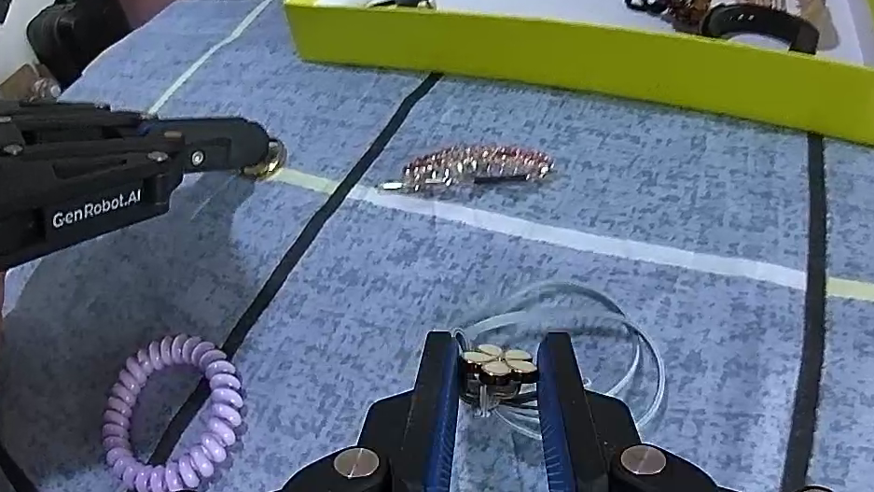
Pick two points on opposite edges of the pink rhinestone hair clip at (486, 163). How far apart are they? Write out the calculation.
Actual size ≈ 5.2 cm
Opposite edges: (401, 172), (549, 158)
Size in pixels = √((549 − 401)² + (172 − 158)²) = 149 px
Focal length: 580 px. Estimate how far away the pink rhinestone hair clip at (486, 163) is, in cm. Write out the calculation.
Depth = focal length × actual size ÷ size in pixels = 580 × 5.2 ÷ 149 = 20.2 cm
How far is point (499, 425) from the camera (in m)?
0.137
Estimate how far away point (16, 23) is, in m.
1.186
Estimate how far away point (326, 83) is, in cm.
26.0
